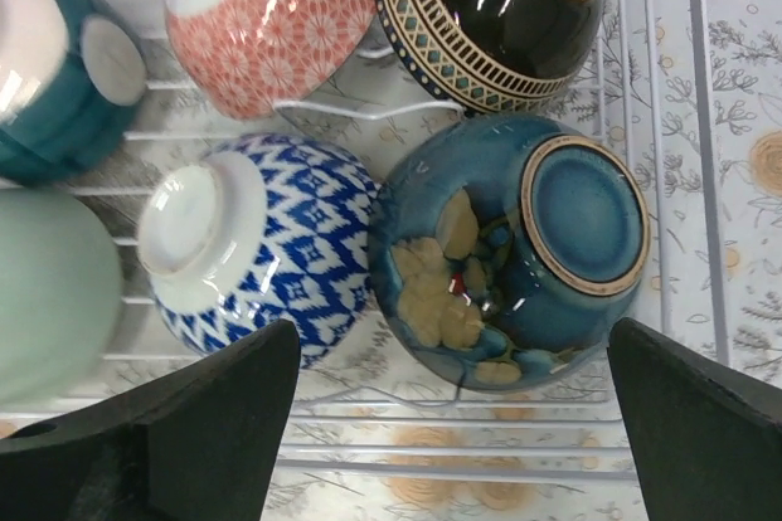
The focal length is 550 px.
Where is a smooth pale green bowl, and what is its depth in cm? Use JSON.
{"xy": [18, 266], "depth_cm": 24.2}
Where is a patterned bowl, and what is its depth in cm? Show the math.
Position in the image: (256, 215)
Edge pixels: (137, 231), (364, 259)
Size in the image = √((364 − 137)² + (259 − 231)²) = 229 px
Actual size ≈ 9.2 cm
Depth = focal length × actual size / size in the image = 550 × 9.2 / 229 = 22.1 cm
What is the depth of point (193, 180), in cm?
21.3
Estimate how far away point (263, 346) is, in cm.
12.2
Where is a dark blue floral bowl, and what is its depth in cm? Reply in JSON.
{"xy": [511, 224], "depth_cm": 18.4}
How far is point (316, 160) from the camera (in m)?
0.23
